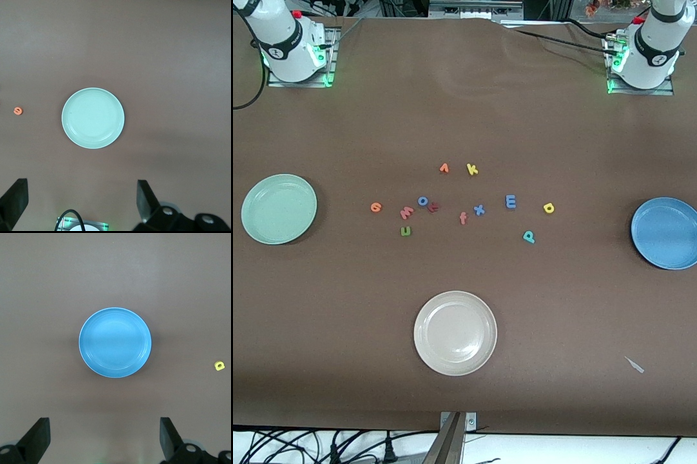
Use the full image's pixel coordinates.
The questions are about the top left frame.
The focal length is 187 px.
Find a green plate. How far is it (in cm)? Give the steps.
Position in the image: (93, 118)
Endpoints: (61, 118), (124, 118)
Size in the image = 124 - 61 = 63 px
Physical size ≈ 20.0 cm
Depth = focal length × physical size / size in the image = 187 × 20.0 / 63 = 59.4 cm
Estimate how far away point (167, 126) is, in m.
0.61
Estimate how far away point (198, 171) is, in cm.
64.7
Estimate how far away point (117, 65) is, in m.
0.58
